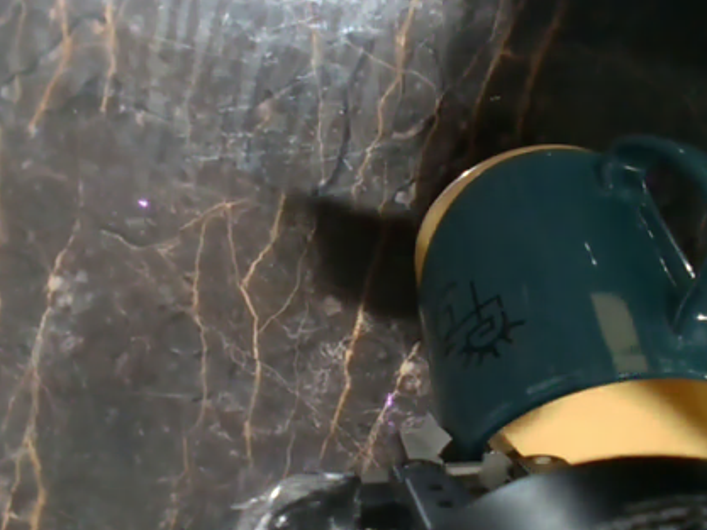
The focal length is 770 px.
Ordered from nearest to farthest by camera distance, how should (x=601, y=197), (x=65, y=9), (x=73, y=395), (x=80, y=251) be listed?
(x=601, y=197) → (x=65, y=9) → (x=80, y=251) → (x=73, y=395)

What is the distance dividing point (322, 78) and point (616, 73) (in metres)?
0.10

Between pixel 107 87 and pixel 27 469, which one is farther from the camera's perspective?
pixel 27 469

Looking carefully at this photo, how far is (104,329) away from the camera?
311 mm

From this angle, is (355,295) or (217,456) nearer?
(355,295)

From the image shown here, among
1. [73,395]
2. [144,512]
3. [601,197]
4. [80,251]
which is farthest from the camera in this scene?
[144,512]

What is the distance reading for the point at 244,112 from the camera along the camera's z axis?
0.898 ft

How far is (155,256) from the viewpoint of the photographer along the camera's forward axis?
297 millimetres

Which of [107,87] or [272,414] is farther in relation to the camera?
[272,414]

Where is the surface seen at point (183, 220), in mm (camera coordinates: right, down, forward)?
(-65, -17, 291)

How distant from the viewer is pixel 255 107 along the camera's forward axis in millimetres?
273

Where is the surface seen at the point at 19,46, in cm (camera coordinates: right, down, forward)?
(-11.6, -7.6, 26.4)

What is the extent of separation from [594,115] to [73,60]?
18.3 centimetres

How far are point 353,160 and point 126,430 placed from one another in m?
0.16

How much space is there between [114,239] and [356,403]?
0.398 ft

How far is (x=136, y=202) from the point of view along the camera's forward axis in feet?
0.94

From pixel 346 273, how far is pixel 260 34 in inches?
3.74

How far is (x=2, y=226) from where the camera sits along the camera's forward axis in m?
0.29

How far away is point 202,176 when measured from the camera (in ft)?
0.93

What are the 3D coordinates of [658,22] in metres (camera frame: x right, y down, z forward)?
(0.101, -0.081, 0.263)

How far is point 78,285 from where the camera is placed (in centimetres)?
30.2

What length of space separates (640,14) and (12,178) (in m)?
0.23

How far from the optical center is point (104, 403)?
1.068 ft
